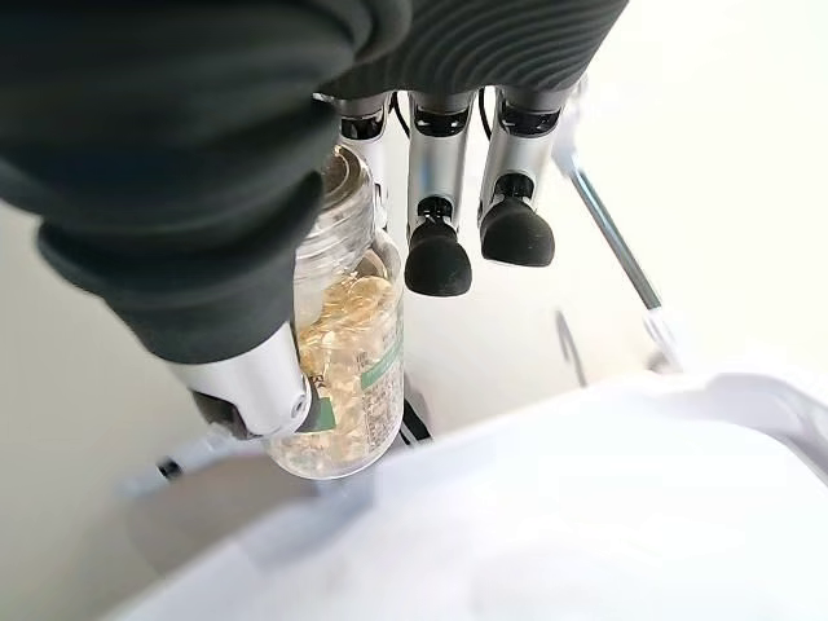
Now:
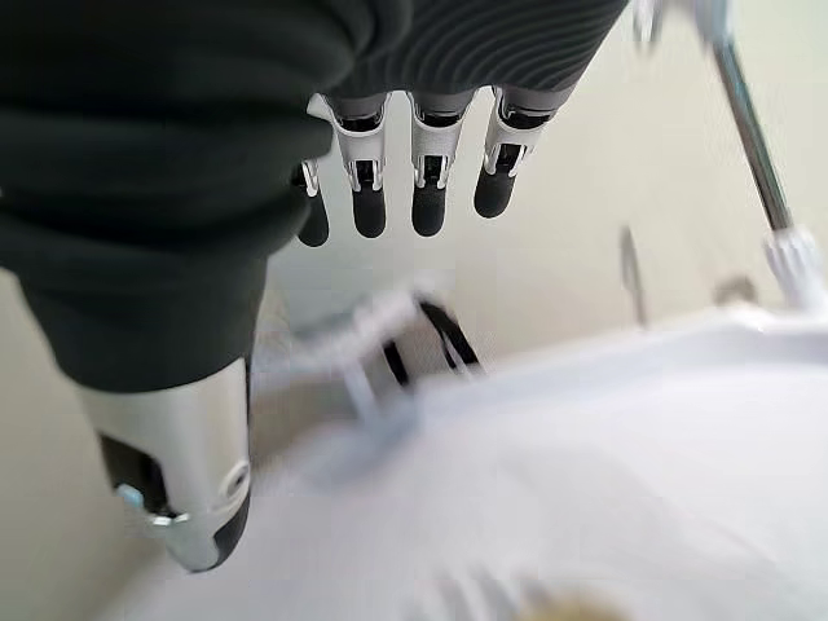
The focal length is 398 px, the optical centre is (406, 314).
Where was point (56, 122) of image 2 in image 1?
on the gripper
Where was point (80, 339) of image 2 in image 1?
on the gripper
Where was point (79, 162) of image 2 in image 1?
on the gripper
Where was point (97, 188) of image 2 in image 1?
on the gripper
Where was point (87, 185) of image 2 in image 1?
on the gripper
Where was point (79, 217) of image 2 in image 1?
on the gripper
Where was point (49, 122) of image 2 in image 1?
on the gripper
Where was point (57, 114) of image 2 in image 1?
on the gripper
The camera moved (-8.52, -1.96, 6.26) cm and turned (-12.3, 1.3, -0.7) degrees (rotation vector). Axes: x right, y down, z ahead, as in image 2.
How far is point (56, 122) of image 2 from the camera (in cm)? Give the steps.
In image 1: it moves with the camera, so can't triangulate
Estimated depth ~ 4.0 cm
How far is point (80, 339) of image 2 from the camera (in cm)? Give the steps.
In image 1: it moves with the camera, so can't triangulate
Estimated depth ~ 5.3 cm
